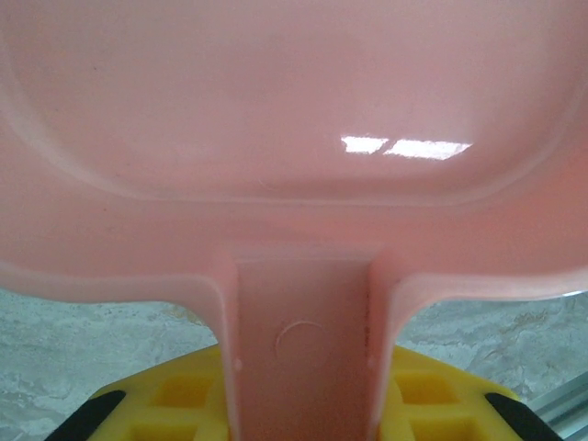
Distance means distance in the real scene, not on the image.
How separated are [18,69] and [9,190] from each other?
0.094ft

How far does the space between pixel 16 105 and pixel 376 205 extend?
7.8 centimetres

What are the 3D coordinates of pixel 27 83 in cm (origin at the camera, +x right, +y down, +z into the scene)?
(-5.7, -2.9, 7.5)

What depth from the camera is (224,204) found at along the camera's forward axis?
0.256 ft

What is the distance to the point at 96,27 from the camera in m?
0.074

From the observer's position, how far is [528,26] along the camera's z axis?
0.072m

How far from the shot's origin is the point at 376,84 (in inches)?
2.99

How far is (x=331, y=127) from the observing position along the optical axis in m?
0.078

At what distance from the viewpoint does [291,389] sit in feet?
0.199

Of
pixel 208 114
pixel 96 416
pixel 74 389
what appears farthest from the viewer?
pixel 74 389

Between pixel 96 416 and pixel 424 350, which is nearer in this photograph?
pixel 96 416

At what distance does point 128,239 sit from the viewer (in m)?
0.061

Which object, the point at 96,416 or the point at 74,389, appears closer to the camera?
the point at 96,416

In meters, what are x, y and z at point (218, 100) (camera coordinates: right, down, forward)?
(-0.017, -0.026, 0.077)

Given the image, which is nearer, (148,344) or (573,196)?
(573,196)

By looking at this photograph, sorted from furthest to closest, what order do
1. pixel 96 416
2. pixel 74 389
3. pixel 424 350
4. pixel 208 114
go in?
pixel 424 350 > pixel 74 389 > pixel 208 114 > pixel 96 416

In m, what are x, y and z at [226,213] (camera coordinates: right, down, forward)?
(-0.015, -0.002, 0.073)

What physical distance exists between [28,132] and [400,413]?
0.089 m

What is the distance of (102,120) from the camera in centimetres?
7.8

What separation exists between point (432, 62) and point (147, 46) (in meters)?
0.059

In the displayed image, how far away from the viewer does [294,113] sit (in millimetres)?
78

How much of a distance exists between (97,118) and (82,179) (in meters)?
0.014

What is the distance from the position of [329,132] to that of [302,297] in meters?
0.039
